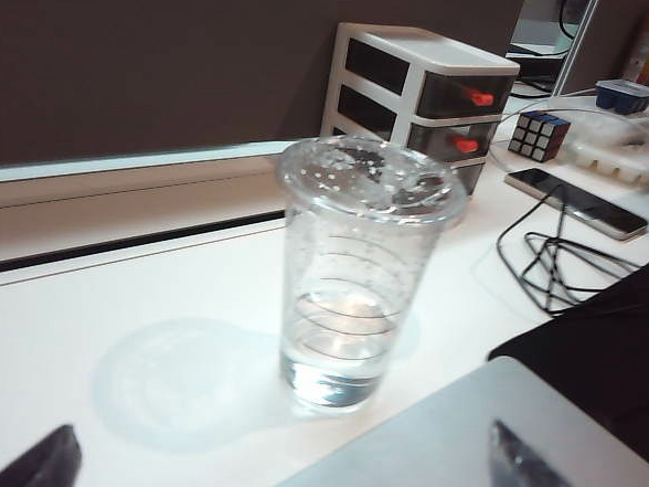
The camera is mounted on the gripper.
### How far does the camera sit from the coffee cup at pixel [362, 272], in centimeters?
Estimated at 23.4 centimeters.

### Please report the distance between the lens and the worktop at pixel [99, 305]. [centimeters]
Around 34.4 centimeters.

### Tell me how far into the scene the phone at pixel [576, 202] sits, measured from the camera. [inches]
Around 24.2 inches.

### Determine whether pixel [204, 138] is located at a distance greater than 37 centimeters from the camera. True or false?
true

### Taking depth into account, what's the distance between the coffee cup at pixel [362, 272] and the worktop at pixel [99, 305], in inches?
About 8.1 inches, straight-line.

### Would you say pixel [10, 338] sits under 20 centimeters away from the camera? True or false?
false

